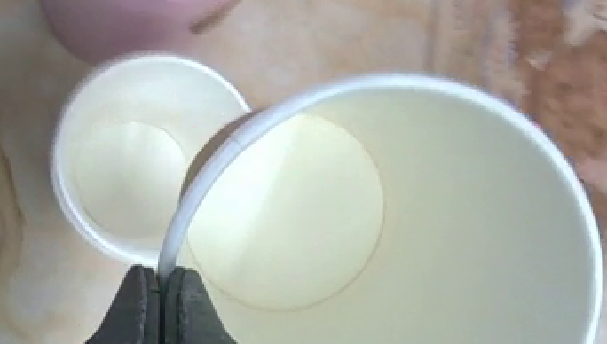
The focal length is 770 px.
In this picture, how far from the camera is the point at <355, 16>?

about 50.3 cm

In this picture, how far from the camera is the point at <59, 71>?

about 43.0 cm

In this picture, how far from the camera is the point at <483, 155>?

about 16.5 cm

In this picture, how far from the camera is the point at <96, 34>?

about 38.3 cm

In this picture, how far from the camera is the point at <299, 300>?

about 20.6 cm

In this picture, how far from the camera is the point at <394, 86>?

about 14.1 cm

